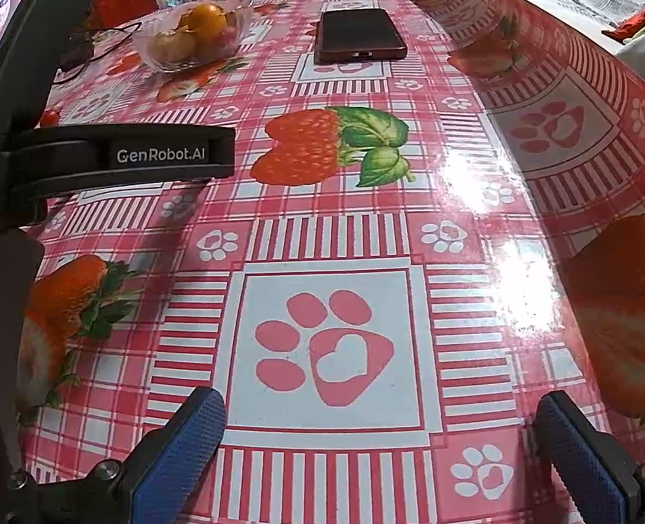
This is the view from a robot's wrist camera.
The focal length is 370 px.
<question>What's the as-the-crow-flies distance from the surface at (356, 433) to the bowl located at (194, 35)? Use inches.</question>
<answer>12.9</answer>
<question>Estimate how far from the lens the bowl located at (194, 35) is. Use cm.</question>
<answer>27.1</answer>
